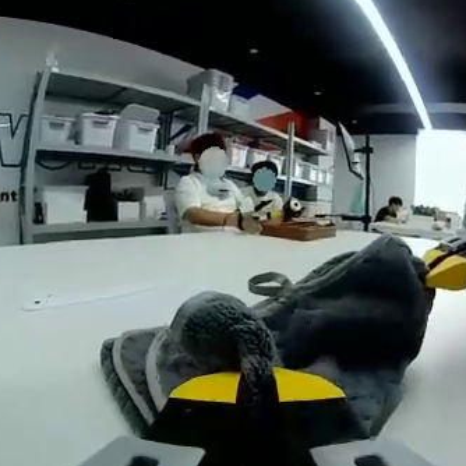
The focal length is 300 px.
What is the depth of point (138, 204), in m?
2.573
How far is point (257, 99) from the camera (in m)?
4.495
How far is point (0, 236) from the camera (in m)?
1.859
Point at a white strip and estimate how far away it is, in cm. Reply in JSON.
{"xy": [373, 16], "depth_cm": 187.4}
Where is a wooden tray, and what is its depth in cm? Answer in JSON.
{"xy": [304, 232], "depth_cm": 127.4}
